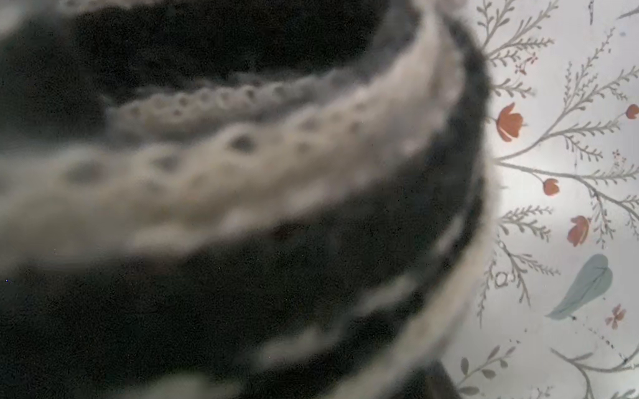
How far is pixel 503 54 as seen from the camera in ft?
0.391

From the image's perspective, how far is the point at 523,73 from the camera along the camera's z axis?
0.404ft

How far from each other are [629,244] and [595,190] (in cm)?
3.1

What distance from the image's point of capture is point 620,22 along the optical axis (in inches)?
5.02

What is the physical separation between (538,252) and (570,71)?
5.9 centimetres

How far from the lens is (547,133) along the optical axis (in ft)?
0.434

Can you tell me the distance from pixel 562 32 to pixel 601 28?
0.017 meters

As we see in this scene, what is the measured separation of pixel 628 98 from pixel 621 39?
2.0 centimetres

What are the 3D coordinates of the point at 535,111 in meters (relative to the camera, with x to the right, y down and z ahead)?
(0.071, -0.027, 0.128)

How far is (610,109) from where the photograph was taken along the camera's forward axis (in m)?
0.137

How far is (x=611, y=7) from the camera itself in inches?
4.92

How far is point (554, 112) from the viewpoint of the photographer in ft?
0.429

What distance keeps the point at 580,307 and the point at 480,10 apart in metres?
0.113

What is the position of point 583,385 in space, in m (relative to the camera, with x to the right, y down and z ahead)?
(0.105, 0.068, 0.170)

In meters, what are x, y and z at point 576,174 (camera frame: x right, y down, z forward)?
(0.090, -0.008, 0.140)

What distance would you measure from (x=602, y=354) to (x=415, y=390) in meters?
0.124

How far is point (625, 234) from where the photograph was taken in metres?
0.155

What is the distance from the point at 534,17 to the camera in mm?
118
